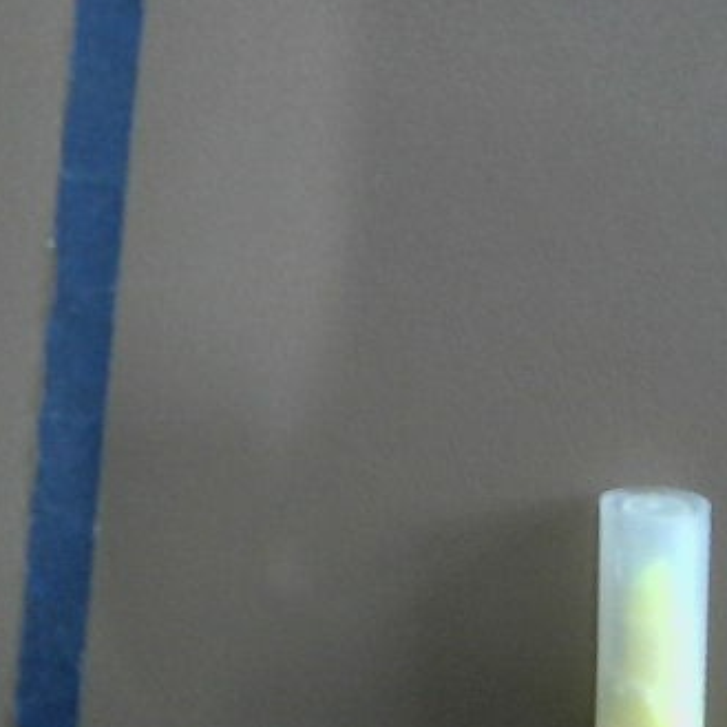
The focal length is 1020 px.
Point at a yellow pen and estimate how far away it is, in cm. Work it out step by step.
Position in the image: (652, 619)
Edges: (598, 641), (706, 643)
Apparent span = sqrt((706 - 598)^2 + (643 - 641)^2) = 108 px
Real span: about 1.6 cm
Distance from the camera = focal length * real span / apparent span = 1020 * 1.6 / 108 = 15.1 cm
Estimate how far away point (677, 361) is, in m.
0.154
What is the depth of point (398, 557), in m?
0.156
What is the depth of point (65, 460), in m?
0.155
